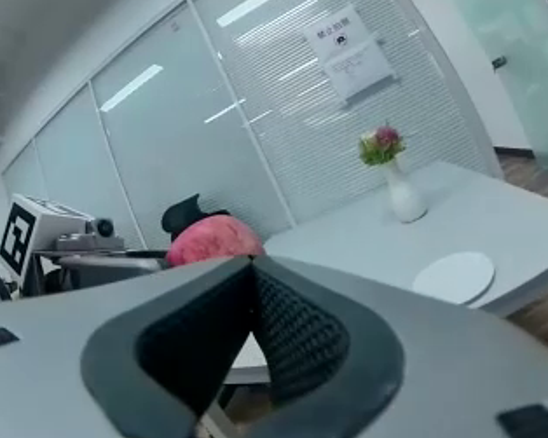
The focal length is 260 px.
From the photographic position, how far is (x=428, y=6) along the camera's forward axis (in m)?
1.509

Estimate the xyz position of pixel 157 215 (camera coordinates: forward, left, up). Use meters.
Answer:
(1.779, 0.801, -0.004)

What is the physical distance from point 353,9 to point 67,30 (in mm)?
2504

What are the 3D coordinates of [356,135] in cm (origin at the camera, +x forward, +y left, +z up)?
(129.6, -43.9, 41.7)

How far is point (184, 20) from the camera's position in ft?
4.324

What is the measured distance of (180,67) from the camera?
4.668 ft

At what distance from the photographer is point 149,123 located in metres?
1.599

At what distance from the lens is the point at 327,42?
1172 millimetres

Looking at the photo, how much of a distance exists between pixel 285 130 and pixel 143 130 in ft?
3.295

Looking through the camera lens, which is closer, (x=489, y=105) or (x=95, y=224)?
(x=95, y=224)

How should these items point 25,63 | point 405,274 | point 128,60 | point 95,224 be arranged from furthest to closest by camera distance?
point 25,63, point 128,60, point 405,274, point 95,224

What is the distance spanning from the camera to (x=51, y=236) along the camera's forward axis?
0.642ft

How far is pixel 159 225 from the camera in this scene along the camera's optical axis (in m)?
1.796

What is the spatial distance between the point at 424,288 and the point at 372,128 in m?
1.009

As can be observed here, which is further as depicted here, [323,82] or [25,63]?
[25,63]

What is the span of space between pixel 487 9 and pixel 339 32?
52.39 inches

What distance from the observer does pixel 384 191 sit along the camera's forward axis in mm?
1257

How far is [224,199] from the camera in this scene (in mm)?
1603

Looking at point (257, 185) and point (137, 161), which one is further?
point (137, 161)

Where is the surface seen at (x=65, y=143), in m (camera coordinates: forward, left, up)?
(1.901, 1.857, 0.543)

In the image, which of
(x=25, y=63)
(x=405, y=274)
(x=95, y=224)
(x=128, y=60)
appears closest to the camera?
(x=95, y=224)

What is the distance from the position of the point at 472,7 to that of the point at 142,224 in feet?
9.895

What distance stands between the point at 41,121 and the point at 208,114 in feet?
6.471
